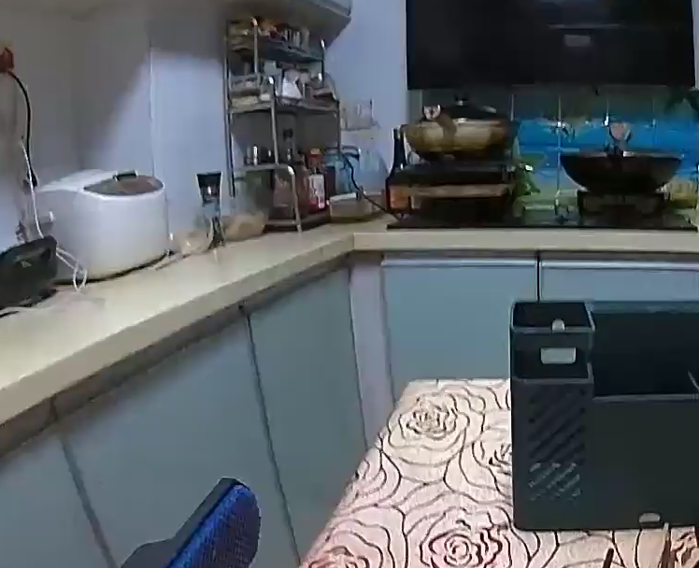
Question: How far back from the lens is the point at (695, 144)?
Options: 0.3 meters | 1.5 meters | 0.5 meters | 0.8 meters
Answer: 1.5 meters

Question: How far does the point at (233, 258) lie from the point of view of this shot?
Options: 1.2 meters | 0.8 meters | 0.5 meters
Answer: 1.2 meters

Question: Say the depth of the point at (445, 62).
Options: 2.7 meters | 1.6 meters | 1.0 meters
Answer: 1.6 meters

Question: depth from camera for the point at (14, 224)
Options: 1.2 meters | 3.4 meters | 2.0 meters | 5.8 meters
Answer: 1.2 meters

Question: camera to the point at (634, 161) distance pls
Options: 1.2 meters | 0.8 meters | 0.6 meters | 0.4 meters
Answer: 1.2 meters

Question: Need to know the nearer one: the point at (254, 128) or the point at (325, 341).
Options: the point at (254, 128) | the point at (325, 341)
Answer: the point at (325, 341)

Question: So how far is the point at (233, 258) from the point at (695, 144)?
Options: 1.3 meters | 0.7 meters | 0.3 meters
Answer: 1.3 meters

